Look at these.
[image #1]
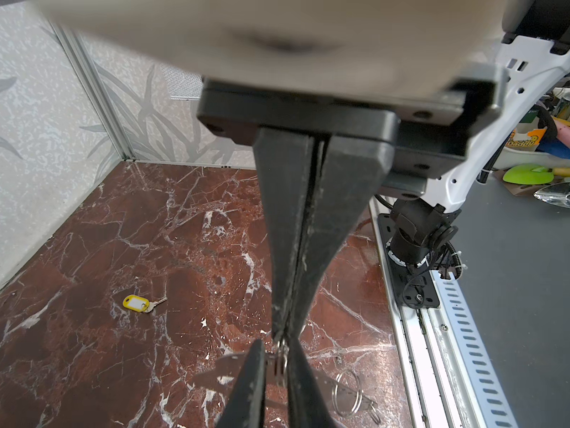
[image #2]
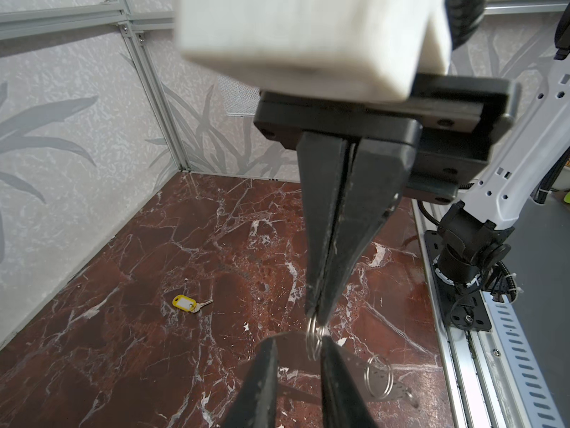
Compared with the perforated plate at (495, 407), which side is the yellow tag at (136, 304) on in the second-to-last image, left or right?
left

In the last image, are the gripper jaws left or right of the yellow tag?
right

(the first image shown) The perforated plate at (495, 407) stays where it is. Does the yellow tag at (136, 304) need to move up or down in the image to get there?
down

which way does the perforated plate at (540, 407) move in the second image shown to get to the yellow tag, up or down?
up

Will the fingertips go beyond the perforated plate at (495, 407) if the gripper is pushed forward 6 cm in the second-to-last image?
no

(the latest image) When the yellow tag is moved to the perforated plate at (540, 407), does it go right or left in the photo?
right

